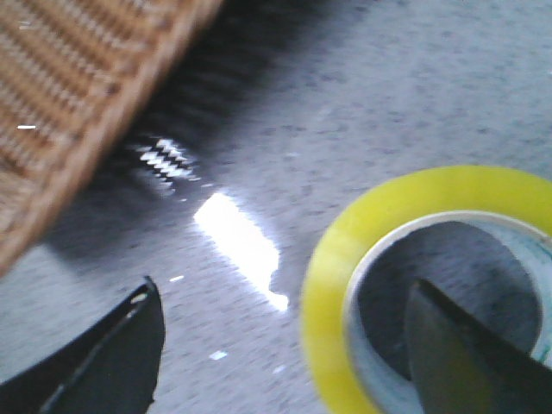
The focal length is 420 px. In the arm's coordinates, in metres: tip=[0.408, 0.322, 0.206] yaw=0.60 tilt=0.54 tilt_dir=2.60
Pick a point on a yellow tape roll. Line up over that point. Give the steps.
Yellow tape roll: at (504, 191)
Spot straight below the gripper: (309, 296)
Error right in the picture ≈ 0.070 m
Error up in the picture ≈ 0.035 m
Picture right, in the arm's axes = (cos(yaw), sin(yaw)) = (cos(0.60), sin(0.60)) = (0.825, 0.565)
Picture up, in the arm's axes = (-sin(yaw), cos(yaw)) = (-0.565, 0.825)
Move = error right × picture right + error up × picture up = 0.070 × (0.825, 0.565) + 0.035 × (-0.565, 0.825) = (0.038, 0.068) m
Target = tip + move = (0.408, 0.322) + (0.038, 0.068) = (0.446, 0.390) m
Length of the move = √(0.038² + 0.068²) = 0.078 m
Lined up already (within 0.02 m)? 0.078 ≥ 0.02, so no
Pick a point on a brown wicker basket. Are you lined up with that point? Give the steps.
Brown wicker basket: at (83, 62)
Spot straight below the gripper: (309, 296)
Error right in the picture ≈ -0.118 m
Error up in the picture ≈ 0.118 m
Picture right, in the arm's axes = (cos(yaw), sin(yaw)) = (cos(0.60), sin(0.60)) = (0.825, 0.565)
Picture up, in the arm's axes = (-sin(yaw), cos(yaw)) = (-0.565, 0.825)
Move = error right × picture right + error up × picture up = -0.118 × (0.825, 0.565) + 0.118 × (-0.565, 0.825) = (-0.164, 0.031) m
Target = tip + move = (0.408, 0.322) + (-0.164, 0.031) = (0.244, 0.353) m
Length of the move = √((-0.164)² + 0.031²) = 0.167 m
Lined up (within 0.02 m)? 0.167 ≥ 0.02, so no
